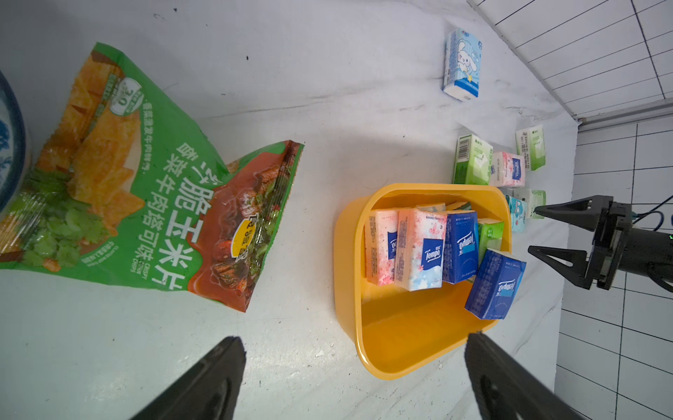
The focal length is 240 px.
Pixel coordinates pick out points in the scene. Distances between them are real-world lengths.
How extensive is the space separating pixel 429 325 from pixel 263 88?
0.291 m

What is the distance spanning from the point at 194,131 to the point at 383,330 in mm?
251

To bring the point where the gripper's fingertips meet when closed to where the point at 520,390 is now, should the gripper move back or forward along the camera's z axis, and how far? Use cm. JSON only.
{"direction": "back", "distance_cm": 3.0}

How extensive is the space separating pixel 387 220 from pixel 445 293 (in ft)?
0.523

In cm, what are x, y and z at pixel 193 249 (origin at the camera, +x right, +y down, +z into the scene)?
(-9.3, 2.1, 14.1)

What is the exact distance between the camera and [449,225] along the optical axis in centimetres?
25.9

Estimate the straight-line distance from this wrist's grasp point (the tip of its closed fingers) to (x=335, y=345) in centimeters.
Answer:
17.8

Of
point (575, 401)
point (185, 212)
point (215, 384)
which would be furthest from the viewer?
point (575, 401)

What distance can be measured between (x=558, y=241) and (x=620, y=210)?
362mm

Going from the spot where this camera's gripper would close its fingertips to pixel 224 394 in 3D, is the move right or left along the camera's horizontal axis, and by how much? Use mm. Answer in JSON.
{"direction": "left", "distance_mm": 44}

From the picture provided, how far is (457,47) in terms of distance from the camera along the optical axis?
31.0 centimetres

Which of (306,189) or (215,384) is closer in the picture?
(215,384)

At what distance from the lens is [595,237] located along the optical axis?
299mm

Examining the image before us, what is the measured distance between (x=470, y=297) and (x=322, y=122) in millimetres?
251

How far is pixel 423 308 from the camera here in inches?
12.07

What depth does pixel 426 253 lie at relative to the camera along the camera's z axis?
229 millimetres

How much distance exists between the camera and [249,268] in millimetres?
178

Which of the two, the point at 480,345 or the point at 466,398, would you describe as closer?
the point at 480,345

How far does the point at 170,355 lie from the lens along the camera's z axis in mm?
177

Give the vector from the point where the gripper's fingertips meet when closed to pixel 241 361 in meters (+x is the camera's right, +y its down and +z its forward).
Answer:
(-0.043, 0.006, 0.000)

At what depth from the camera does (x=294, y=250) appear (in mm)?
225

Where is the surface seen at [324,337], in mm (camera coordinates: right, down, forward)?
(-25, 122, 244)

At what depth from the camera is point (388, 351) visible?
235 millimetres

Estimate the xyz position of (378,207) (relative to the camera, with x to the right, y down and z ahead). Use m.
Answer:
(0.033, -0.004, 0.263)

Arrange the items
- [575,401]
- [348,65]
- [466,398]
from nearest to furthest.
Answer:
[348,65] < [466,398] < [575,401]

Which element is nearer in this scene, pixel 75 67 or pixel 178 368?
pixel 75 67
